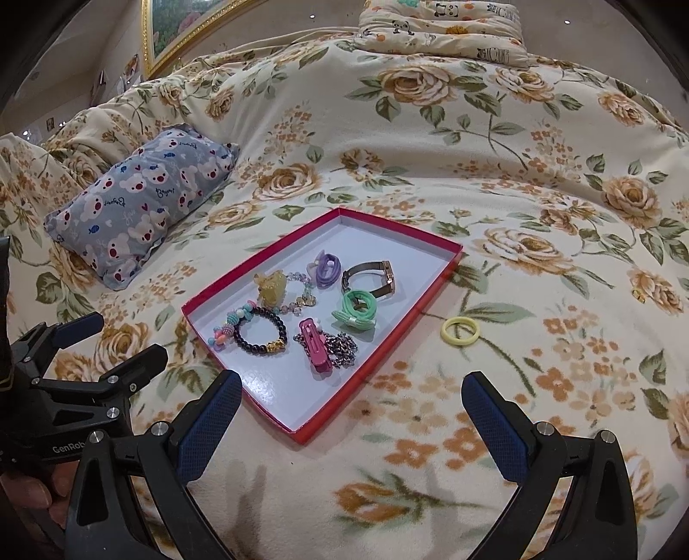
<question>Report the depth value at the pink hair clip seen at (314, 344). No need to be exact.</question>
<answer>9 inches.</answer>
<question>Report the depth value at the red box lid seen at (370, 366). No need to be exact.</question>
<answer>8 inches.</answer>
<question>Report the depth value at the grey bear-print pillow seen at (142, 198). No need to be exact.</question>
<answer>17 inches.</answer>
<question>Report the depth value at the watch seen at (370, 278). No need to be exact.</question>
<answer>12 inches.</answer>
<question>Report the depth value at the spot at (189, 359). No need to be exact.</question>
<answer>10 inches.</answer>
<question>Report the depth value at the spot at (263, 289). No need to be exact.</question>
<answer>11 inches.</answer>
